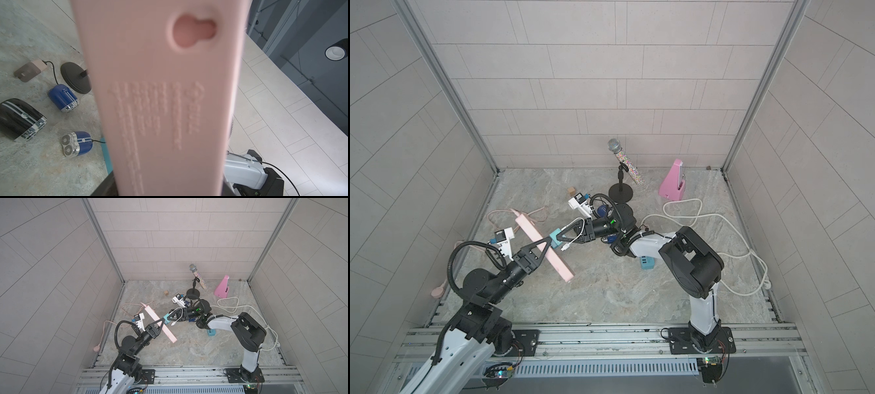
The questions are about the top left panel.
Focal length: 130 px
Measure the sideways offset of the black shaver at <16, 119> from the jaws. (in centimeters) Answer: Maybe 25.2 centimeters left.
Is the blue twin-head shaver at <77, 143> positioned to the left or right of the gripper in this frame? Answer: The blue twin-head shaver at <77, 143>? left.
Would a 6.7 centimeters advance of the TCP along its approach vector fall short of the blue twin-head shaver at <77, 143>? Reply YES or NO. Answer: YES
